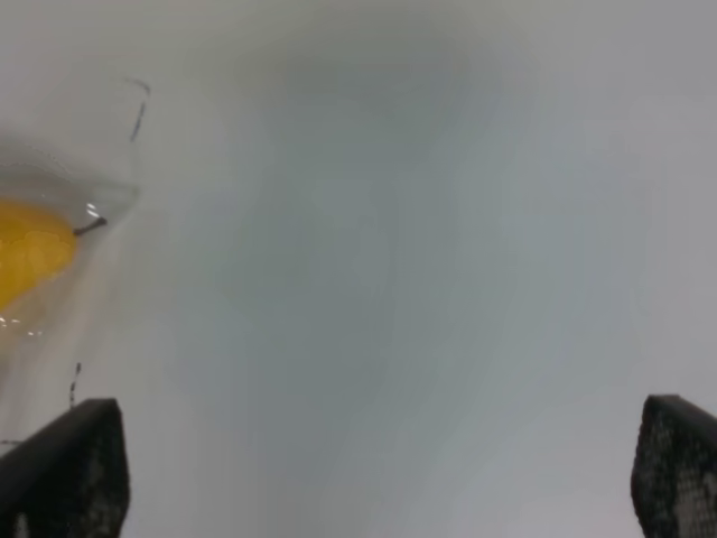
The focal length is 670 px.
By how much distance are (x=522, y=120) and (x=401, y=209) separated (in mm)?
107

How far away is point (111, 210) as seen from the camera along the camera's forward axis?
0.429 metres

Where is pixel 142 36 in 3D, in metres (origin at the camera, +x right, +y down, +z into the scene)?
(-0.148, -0.164, 0.474)

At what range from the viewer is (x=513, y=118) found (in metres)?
0.463

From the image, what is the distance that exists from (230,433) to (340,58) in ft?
0.863

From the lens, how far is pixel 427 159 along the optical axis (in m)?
0.450

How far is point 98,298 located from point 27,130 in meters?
0.129

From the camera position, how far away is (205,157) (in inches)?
17.50

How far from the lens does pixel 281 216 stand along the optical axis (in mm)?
433

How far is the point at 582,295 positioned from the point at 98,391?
11.64 inches

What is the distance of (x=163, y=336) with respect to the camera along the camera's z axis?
1.325 feet

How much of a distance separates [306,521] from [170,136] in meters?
0.258

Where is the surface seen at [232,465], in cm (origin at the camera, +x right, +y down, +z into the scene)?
(-6.9, 10.8, 38.1)

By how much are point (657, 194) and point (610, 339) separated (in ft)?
0.351

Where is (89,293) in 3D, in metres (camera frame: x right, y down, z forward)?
(-0.161, 0.012, 0.410)

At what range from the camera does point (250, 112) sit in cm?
45.7

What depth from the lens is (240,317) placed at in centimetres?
41.0

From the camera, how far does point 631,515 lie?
38.0cm
